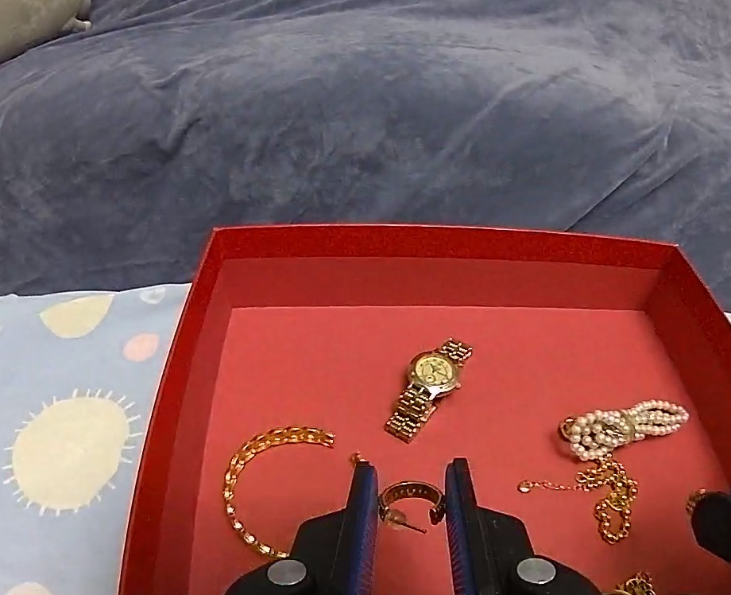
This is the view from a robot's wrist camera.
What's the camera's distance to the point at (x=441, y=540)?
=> 16.3 centimetres.
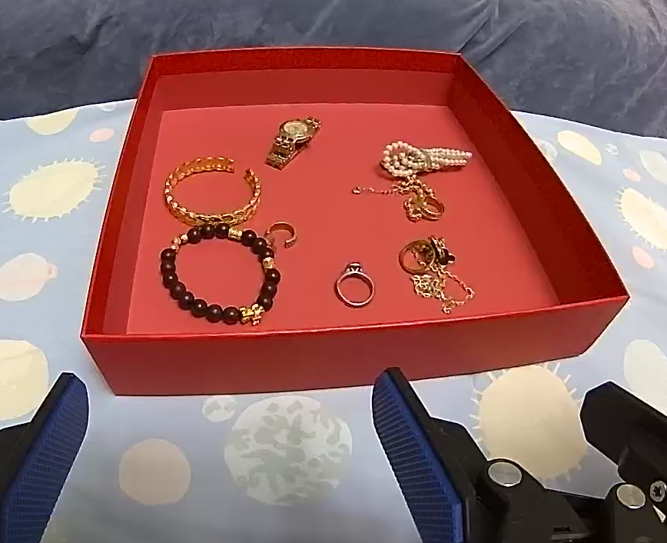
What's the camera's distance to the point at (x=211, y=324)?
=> 22.1 centimetres.
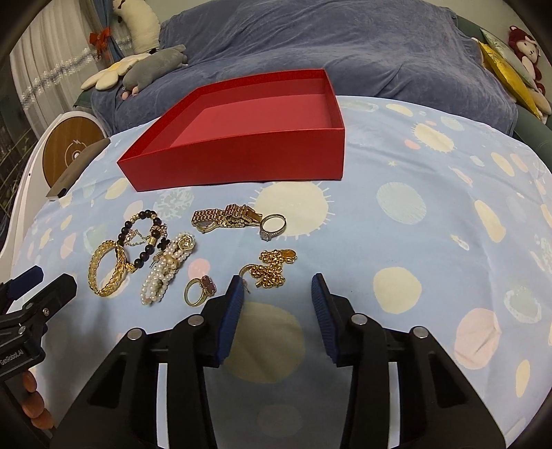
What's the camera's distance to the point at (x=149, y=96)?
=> 75.3 centimetres.
